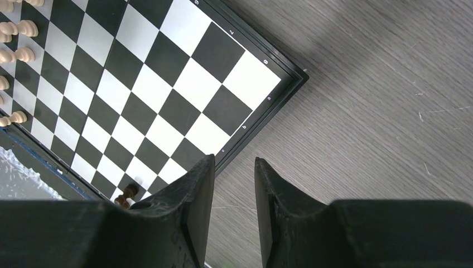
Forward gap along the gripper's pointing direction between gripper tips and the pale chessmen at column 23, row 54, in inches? 5.9in along the approach axis.
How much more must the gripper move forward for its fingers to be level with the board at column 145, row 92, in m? Roughly 0.101m ahead of the tips.
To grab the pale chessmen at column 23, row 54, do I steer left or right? That's left.
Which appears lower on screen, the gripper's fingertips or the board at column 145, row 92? The gripper's fingertips are lower in the frame.
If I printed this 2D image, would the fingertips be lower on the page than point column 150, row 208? No.
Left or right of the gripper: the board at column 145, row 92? Confirmed: left.
